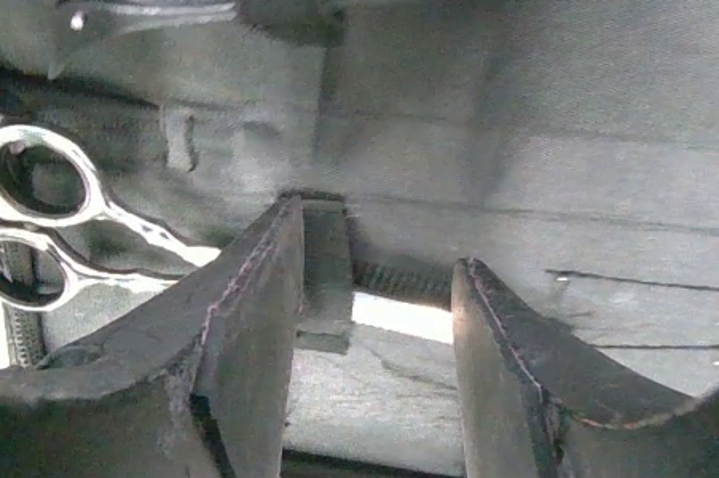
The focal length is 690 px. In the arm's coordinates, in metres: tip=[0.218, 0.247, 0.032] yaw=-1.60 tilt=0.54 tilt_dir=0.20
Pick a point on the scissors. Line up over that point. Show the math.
Scissors: at (26, 219)
Spot straight below the gripper: (381, 235)
Gap right in the image ≈ -0.084 m
Gap up in the image ≈ 0.004 m
Image right, in the arm's axes = (cos(yaw), sin(yaw)) = (cos(-1.60), sin(-1.60)) = (-0.029, -1.000)
Image up, in the arm's axes = (-sin(yaw), cos(yaw)) = (1.000, -0.029)
Move = gap right × image right + gap up × image up = -0.084 × (-0.029, -1.000) + 0.004 × (1.000, -0.029) = (0.006, 0.084) m
Goal = tip + move = (0.218, 0.247) + (0.006, 0.084) = (0.224, 0.331) m
Distance to move = √(0.006² + 0.084²) = 0.084 m
Lined up before the move (within 0.02 m)? 0.084 ≥ 0.02, so no
